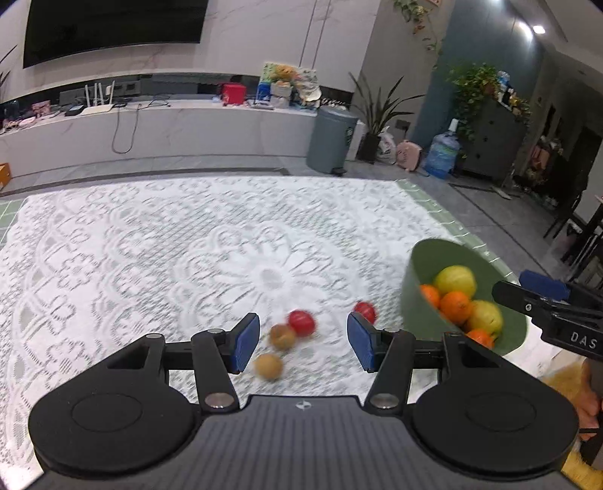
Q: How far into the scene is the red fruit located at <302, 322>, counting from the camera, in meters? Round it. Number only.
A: 0.29
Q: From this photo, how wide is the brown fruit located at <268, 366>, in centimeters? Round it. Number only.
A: 3
